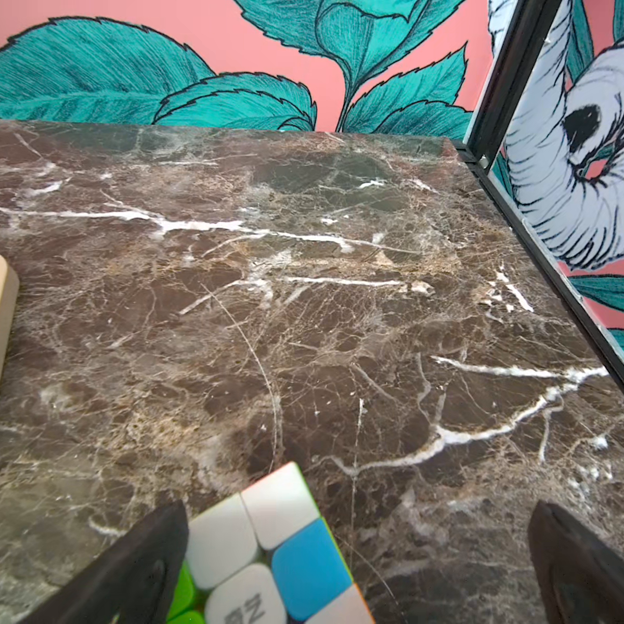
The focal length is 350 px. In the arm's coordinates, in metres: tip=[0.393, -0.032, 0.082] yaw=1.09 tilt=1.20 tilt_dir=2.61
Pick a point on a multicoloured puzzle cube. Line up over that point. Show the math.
Multicoloured puzzle cube: pixel (276, 540)
Going straight down, the gripper lands at: (335, 568)
Gap right in the image ≈ -0.022 m
Gap up in the image ≈ -0.003 m
Image right, in the arm's axes = (cos(yaw), sin(yaw)) = (cos(1.09), sin(1.09)) = (0.462, 0.887)
Image up, in the arm's axes = (-sin(yaw), cos(yaw)) = (-0.887, 0.462)
Move = gap right × image right + gap up × image up = -0.022 × (0.462, 0.887) + (-0.003) × (-0.887, 0.462) = (-0.008, -0.021) m
Goal = tip + move = (0.393, -0.032) + (-0.008, -0.021) = (0.385, -0.053) m
Length of the move = √((-0.008)² + (-0.021)²) = 0.022 m
Lined up before the move (within 0.02 m)? 0.022 ≥ 0.02, so no
